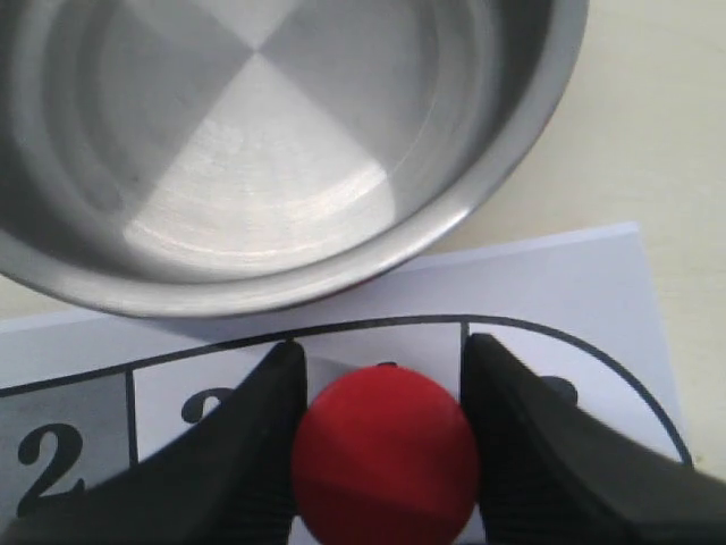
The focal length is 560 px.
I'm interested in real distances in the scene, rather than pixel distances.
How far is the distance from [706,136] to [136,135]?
17.3 cm

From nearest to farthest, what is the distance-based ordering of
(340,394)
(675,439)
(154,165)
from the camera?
(340,394) → (675,439) → (154,165)

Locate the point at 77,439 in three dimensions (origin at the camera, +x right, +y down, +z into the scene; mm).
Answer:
(-79, 52, 156)

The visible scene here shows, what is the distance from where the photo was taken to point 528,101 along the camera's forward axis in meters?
0.126

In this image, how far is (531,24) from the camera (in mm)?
147

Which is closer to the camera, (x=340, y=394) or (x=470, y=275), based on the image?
(x=340, y=394)

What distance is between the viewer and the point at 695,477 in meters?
0.063

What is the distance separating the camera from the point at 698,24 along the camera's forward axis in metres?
0.178

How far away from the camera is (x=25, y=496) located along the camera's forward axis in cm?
15.3

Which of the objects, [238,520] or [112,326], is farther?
[112,326]

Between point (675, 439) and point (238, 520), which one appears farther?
point (675, 439)

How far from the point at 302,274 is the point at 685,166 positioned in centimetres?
12.2

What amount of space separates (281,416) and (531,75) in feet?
0.306

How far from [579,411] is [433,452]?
28 mm

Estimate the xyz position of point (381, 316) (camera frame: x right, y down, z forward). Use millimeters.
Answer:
(6, 19, 160)

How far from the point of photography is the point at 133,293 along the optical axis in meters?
0.119

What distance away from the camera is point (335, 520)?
9.7 cm

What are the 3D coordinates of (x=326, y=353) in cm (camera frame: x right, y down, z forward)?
(-1.0, 2.9, 15.8)

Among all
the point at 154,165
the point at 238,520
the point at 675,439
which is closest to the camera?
the point at 238,520

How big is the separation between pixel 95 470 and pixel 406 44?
6.09 inches

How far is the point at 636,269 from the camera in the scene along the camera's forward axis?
160 mm

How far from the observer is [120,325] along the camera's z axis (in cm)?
16.3

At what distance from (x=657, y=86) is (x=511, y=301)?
0.082 metres
